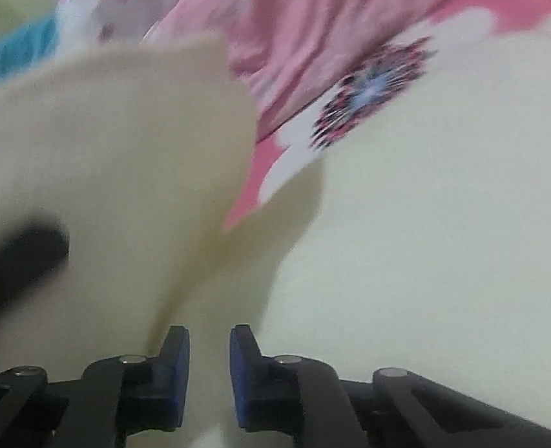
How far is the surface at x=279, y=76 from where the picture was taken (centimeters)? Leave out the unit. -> 51
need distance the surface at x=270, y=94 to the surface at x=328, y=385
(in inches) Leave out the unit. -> 18
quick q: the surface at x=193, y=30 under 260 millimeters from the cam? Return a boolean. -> false
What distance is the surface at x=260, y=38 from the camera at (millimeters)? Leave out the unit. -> 557
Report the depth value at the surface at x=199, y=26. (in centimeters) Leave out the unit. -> 58
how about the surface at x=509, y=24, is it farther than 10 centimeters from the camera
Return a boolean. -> true
